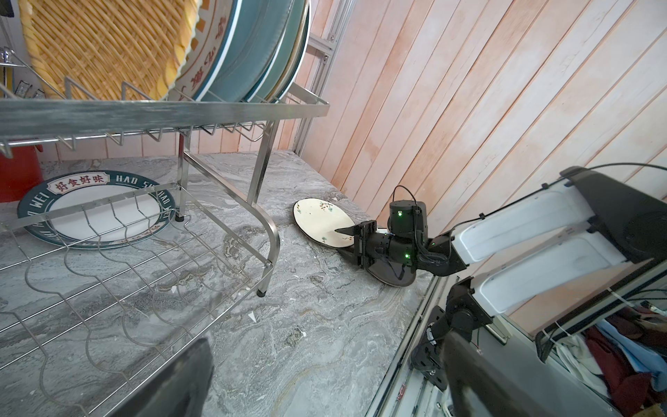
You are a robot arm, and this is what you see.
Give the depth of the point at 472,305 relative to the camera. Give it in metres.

Close to 0.420 metres.

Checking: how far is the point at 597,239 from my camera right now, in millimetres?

Close to 302 millimetres.

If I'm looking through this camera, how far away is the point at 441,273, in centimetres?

Estimated at 43.1 centimetres.

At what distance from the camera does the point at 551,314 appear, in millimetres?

Maybe 647 millimetres.

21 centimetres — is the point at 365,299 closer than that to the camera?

No.

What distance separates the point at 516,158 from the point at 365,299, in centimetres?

It's about 54.4 centimetres.

